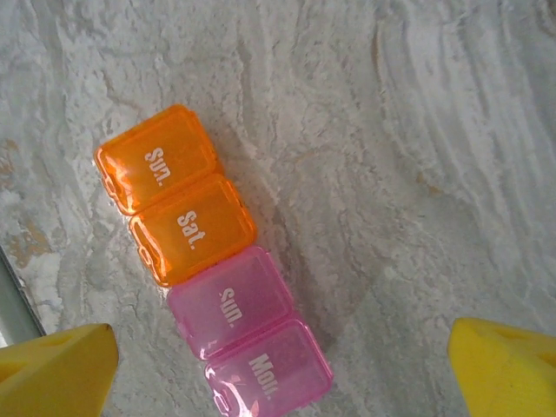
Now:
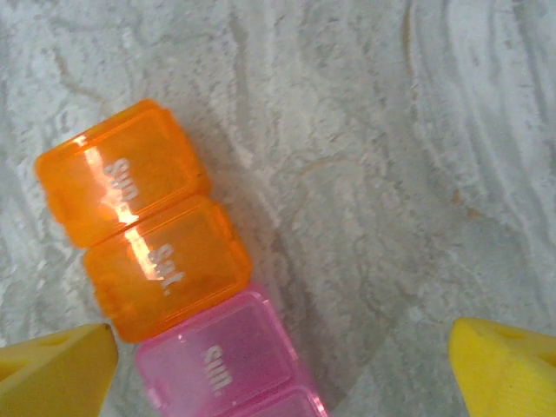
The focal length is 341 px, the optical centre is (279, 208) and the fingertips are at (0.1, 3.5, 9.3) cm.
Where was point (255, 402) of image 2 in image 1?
[261, 332]
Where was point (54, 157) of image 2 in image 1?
[108, 148]
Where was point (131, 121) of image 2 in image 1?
[164, 120]
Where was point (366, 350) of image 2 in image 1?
[351, 303]
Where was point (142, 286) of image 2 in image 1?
[173, 243]
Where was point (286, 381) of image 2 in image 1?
[285, 315]
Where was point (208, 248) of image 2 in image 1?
[224, 213]
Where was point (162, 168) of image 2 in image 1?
[188, 154]
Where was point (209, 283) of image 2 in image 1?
[224, 240]
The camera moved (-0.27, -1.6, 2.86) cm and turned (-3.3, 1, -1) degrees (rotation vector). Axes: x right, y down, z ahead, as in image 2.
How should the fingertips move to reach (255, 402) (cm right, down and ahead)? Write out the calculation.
In image 1: (261, 332)
Lens distortion: small
Without the rotation = (261, 332) rotated by (3.3, -1, 1) degrees = (253, 310)
Disparity in y = 310 - 402 = -92 px
Pixels from centre = 310 - 208 = 102 px
Depth = (focal length · move down - pixels from centre · move ahead) / disparity = (341 · (-1.6) - 102 · 2.86) / (-92) = (-545.6 - 291.72) / (-92) = -837.32 / (-92) = 9.1 cm
Right of the camera = (x - centre x) · depth / focal length = (255 - 279) · 9.1 / 341 = -0.6 cm
Down from the camera = (y - centre y) · depth / focal length = (402 - 208) · 9.1 / 341 = 5.2 cm
From the fingertips = (right, down, depth) - fingertips = (-0.6, 5.2, 9.1) - (0.1, 3.5, 9.3) = (-0.7, 1.7, -0.2) cm
Between the fingers? maybe
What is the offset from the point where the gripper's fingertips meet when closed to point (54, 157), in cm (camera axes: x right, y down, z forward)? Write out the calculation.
In image 1: (108, 148)
Lens distortion: small
Without the rotation = (108, 148) rotated by (3.3, -1, 1) degrees = (100, 124)
Disparity in x = 100 - 54 = 46 px
Pixels from centre = 100 - 279 = -179 px
Depth = (focal length · move right - pixels from centre · move ahead) / disparity = (341 · (-0.27) - (-179) · 2.86) / 46 = (-92.07 - (-511.94)) / 46 = 419.87 / 46 = 9.1 cm
Right of the camera = (x - centre x) · depth / focal length = (54 - 279) · 9.1 / 341 = -6.0 cm
Down from the camera = (y - centre y) · depth / focal length = (157 - 208) · 9.1 / 341 = -1.4 cm
From the fingertips = (right, down, depth) - fingertips = (-6.0, -1.4, 9.1) - (0.1, 3.5, 9.3) = (-6.1, -4.9, -0.2) cm
Between the fingers? no
